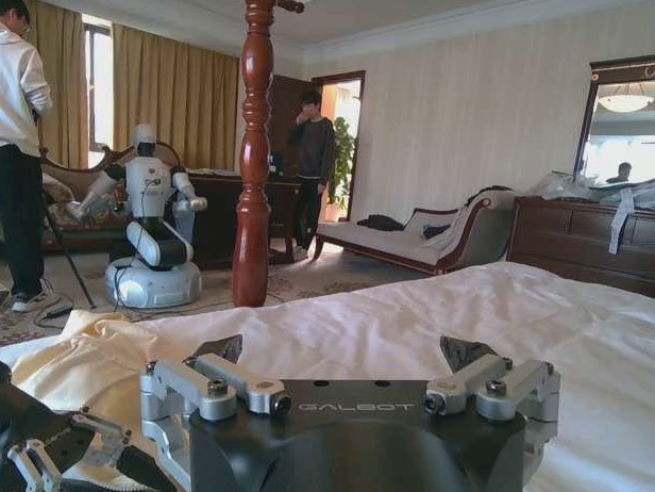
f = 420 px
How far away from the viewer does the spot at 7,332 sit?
roughly 6.5ft
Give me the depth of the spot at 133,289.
roughly 8.2ft
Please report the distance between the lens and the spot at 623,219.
roughly 8.5ft
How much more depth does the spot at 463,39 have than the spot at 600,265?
roughly 3.8ft
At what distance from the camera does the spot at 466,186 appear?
roughly 12.9ft
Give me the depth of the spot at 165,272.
roughly 8.5ft
